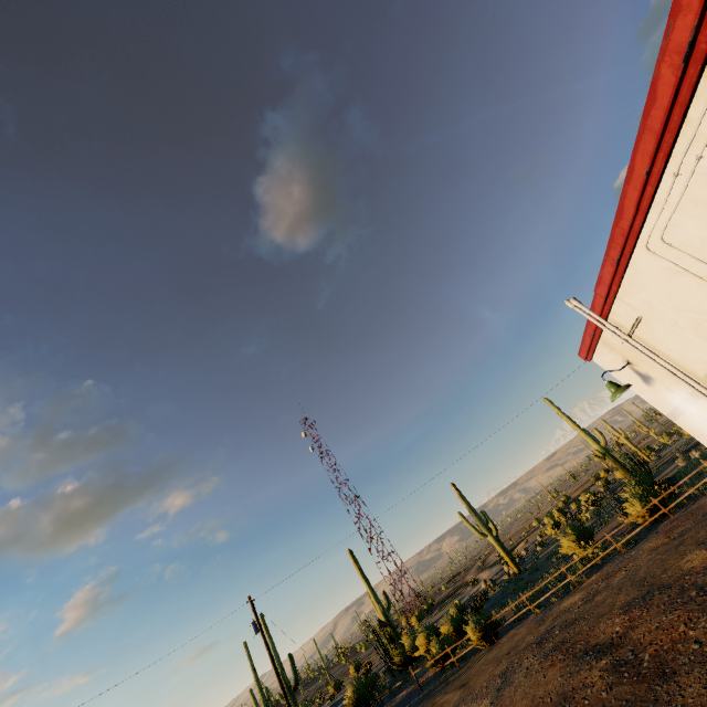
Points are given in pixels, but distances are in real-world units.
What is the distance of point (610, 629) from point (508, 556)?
1054 inches

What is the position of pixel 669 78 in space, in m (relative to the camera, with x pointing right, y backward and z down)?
(2.15, -2.40, -1.86)

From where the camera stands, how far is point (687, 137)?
2.67m

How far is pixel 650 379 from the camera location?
6.06m

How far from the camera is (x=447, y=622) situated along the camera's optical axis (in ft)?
78.1

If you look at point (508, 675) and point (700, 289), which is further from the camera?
point (508, 675)

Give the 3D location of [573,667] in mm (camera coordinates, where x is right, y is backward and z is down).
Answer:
(5699, -9141, 8127)

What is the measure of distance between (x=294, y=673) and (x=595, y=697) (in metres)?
29.0

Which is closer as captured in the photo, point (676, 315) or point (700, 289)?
point (700, 289)

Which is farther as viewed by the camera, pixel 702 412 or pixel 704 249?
pixel 702 412

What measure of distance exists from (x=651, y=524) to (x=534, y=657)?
10.5 m

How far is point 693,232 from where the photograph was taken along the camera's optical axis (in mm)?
3248

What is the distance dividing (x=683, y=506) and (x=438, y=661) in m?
14.5

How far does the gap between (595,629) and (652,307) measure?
1086cm

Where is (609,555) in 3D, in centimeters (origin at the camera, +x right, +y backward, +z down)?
(1238, -1711, 976)

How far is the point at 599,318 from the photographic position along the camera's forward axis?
562 centimetres

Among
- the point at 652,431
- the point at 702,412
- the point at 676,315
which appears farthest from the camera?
the point at 652,431

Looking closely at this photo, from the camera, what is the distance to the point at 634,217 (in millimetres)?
3562

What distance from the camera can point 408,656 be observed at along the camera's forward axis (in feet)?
87.4

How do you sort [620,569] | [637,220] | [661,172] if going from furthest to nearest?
1. [620,569]
2. [637,220]
3. [661,172]

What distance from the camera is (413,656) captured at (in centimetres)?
2630

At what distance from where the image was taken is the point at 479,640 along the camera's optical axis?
17.5m

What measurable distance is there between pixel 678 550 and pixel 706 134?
556 inches
